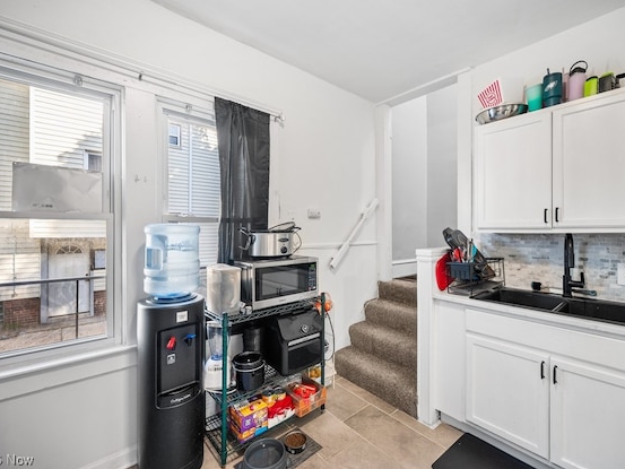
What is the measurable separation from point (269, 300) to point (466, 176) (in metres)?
1.85

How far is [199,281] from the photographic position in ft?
6.55

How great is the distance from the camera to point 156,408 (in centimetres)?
152

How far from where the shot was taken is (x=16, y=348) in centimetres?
154

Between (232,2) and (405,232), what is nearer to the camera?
(232,2)

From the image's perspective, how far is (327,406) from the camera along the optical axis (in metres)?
2.21

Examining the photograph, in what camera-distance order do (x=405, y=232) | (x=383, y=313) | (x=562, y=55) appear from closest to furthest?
(x=562, y=55), (x=383, y=313), (x=405, y=232)

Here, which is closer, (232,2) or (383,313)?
(232,2)

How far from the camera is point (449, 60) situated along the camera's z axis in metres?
2.25

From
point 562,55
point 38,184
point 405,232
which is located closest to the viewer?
point 38,184

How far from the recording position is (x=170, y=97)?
1.85m

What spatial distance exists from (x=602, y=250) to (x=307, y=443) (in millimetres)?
2190

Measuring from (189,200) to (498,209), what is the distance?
2088 mm

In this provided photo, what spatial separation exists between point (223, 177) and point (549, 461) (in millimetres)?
2475

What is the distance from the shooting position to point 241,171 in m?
2.07

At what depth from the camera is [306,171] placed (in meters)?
2.55

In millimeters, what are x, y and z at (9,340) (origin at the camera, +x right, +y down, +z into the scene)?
(-1471, 518, 1541)

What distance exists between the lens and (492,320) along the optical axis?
167cm

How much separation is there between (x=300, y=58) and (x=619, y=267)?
2.61m

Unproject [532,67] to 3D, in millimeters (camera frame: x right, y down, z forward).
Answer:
(1605, -1216, 2004)

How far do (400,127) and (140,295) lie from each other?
10.8 ft

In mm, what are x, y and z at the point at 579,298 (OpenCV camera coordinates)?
(1637, 394, 1681)

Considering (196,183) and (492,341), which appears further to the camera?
(196,183)
